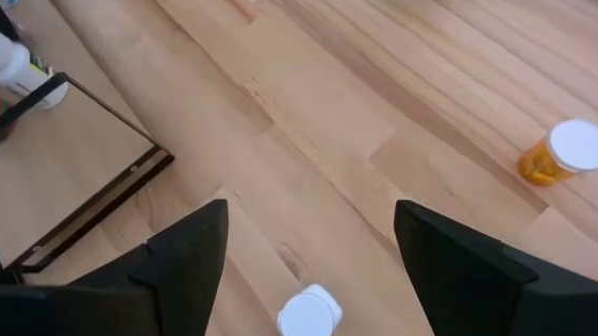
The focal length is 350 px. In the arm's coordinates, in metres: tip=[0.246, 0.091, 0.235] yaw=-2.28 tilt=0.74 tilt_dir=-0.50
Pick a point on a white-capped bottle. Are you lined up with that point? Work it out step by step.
White-capped bottle: at (308, 316)
Spot straight below the gripper: (341, 261)
Error right in the image ≈ -0.023 m
Error up in the image ≈ -0.044 m
Image right, in the arm's axes = (cos(yaw), sin(yaw)) = (cos(-2.28), sin(-2.28)) = (-0.651, -0.759)
Image up, in the arm's axes = (-sin(yaw), cos(yaw)) = (0.759, -0.651)
Move = error right × image right + error up × image up = -0.023 × (-0.651, -0.759) + (-0.044) × (0.759, -0.651) = (-0.018, 0.046) m
Goal = tip + move = (0.246, 0.091) + (-0.018, 0.046) = (0.228, 0.137) m
Distance to move = √((-0.018)² + 0.046²) = 0.049 m
Lined up (within 0.02 m)? 0.049 ≥ 0.02, so no
